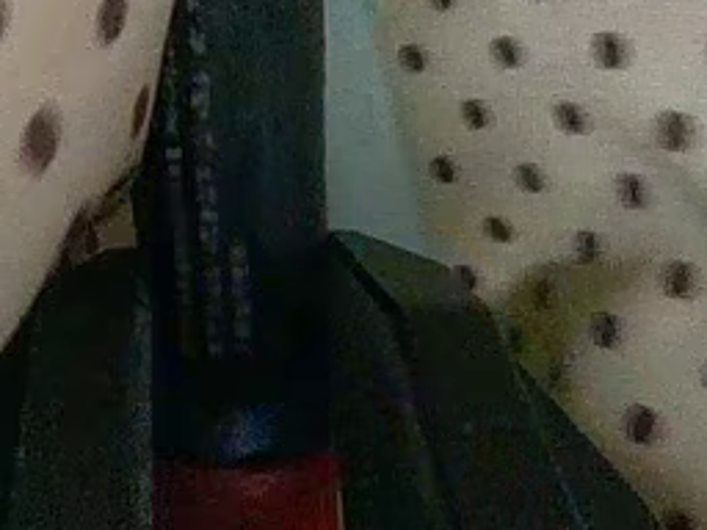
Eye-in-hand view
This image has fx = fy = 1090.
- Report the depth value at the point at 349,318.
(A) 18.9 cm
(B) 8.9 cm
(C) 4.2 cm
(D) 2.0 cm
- (B)
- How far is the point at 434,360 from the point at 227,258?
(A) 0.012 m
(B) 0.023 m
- (B)
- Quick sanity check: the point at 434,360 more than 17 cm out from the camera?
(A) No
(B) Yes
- (A)
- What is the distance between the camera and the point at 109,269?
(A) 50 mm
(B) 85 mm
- (B)
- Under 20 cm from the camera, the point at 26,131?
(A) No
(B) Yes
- (B)
